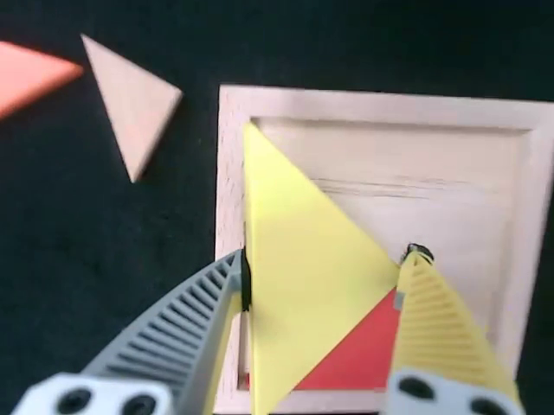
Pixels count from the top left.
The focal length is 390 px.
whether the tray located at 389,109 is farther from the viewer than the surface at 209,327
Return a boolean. true
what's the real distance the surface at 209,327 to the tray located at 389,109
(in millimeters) 87
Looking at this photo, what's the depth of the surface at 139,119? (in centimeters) 12.9
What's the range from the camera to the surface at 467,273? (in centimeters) 14.0
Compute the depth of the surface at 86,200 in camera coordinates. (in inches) 5.2
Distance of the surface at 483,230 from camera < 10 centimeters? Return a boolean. false
